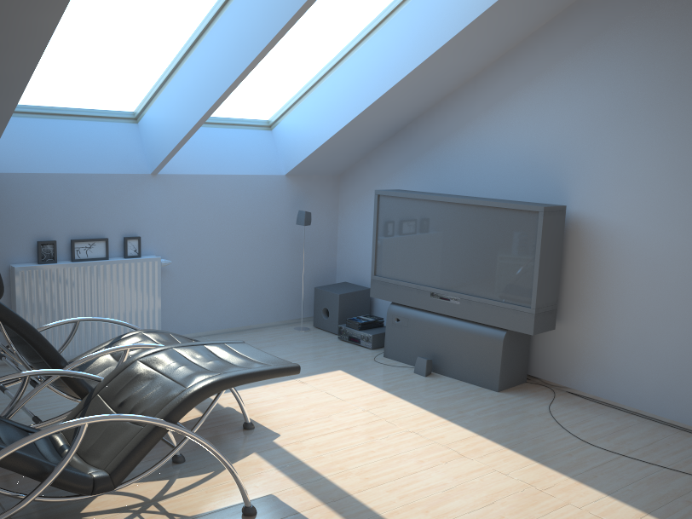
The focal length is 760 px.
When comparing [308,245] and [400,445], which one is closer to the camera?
[400,445]

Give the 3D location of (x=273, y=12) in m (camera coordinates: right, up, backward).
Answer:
(-0.46, 1.60, -4.95)

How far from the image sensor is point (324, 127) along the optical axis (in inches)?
271

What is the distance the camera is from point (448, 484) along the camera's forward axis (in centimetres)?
413

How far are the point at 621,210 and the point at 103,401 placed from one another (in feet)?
12.2

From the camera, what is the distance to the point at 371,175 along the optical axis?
7466 millimetres

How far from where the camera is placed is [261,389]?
18.5ft

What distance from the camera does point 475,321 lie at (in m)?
5.92

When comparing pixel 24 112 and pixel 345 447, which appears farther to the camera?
pixel 24 112

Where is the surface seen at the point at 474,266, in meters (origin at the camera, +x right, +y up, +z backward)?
(1.01, -0.05, -5.90)

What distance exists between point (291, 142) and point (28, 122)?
2331mm

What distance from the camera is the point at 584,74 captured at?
5549 mm

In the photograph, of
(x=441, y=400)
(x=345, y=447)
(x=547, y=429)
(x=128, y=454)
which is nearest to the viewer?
(x=128, y=454)

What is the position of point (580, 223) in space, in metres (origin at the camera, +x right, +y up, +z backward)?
(1.76, 0.27, -5.64)

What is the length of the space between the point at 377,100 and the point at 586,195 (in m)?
1.89

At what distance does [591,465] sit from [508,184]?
2.51m

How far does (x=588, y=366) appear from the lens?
18.6ft

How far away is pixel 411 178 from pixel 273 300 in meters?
1.83

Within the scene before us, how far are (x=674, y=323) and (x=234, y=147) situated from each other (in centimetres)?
417

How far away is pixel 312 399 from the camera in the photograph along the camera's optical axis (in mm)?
5452

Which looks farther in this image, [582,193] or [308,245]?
[308,245]

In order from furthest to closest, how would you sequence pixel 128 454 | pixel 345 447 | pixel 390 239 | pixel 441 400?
pixel 390 239 → pixel 441 400 → pixel 345 447 → pixel 128 454

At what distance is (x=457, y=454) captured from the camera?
179 inches
